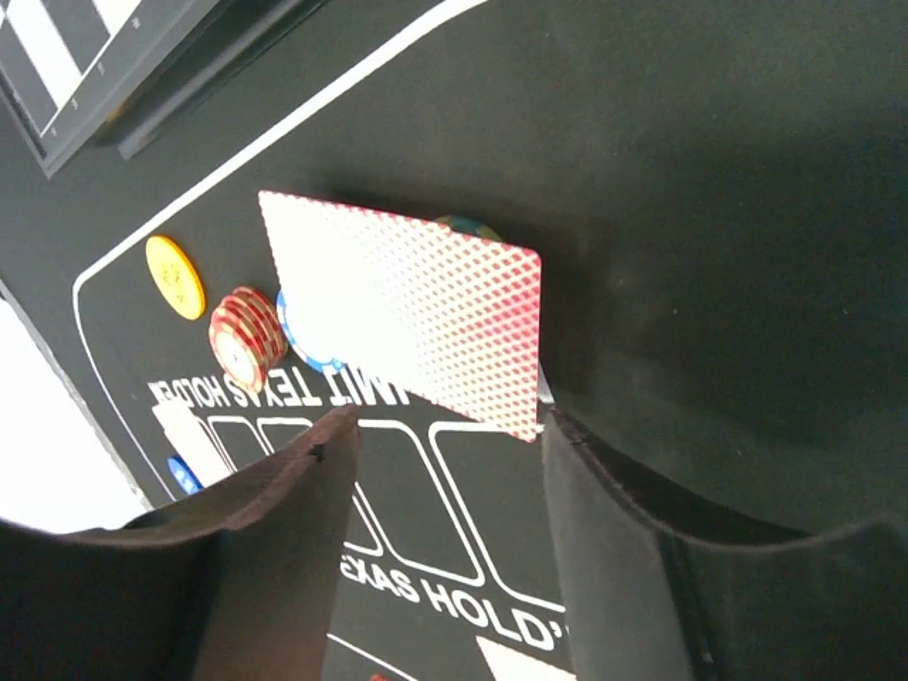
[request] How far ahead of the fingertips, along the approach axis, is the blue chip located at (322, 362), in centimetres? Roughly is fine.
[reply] Approx. 6 cm.
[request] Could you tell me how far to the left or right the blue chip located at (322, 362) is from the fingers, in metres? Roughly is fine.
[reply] 0.05 m to the left.
